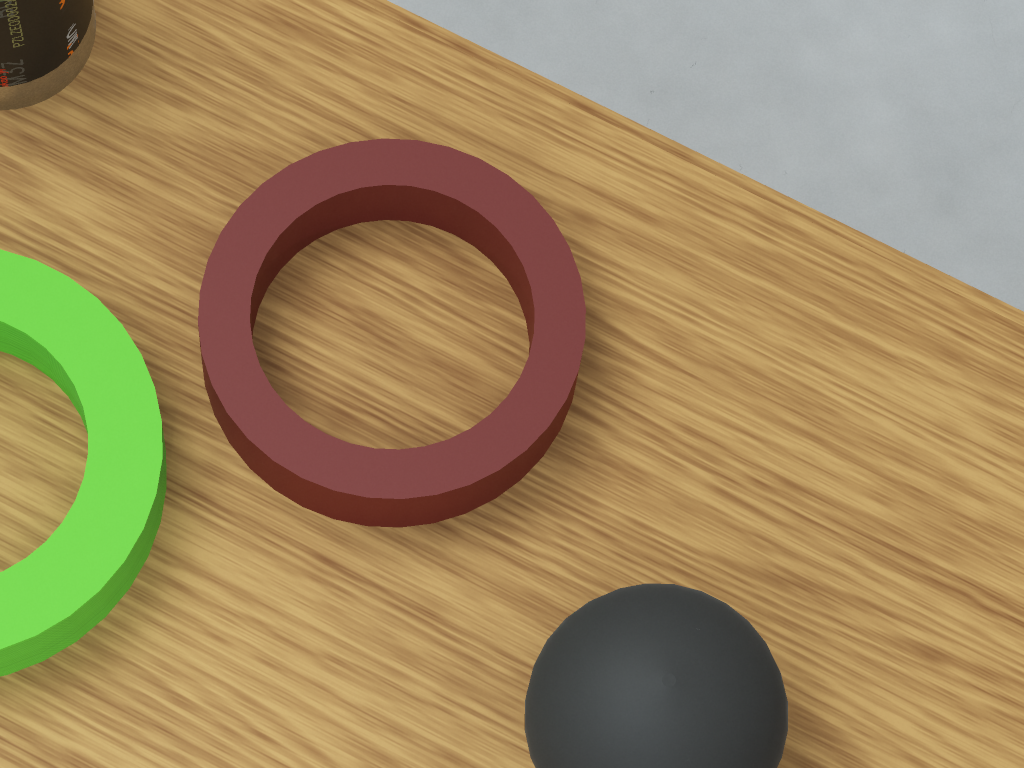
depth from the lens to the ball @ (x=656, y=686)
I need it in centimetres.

79.9 centimeters

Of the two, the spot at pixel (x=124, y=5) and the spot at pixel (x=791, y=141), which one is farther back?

the spot at pixel (x=791, y=141)

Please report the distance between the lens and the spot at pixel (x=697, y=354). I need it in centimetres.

90.2 centimeters

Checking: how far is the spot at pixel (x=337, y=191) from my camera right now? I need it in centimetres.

88.7 centimeters

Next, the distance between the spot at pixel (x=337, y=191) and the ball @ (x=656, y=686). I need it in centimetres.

17.4 centimeters

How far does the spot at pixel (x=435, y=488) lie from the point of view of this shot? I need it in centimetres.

85.9 centimeters

